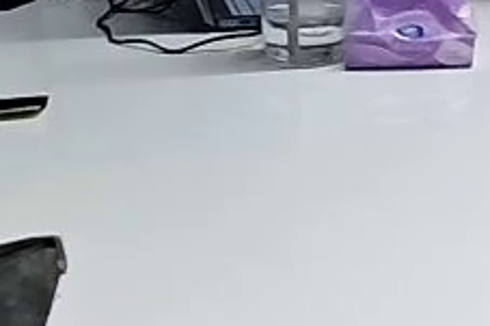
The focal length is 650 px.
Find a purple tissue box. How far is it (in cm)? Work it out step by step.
Location: (411, 20)
Edge pixels: (346, 22), (471, 22)
Size in the image = 471 - 346 = 125 px
Actual size ~ 11.2 cm
Distance from the camera = focal length * actual size / size in the image = 650 * 11.2 / 125 = 58.2 cm
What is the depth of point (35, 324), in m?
0.093
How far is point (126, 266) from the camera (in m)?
0.322
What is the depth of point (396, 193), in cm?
38.6
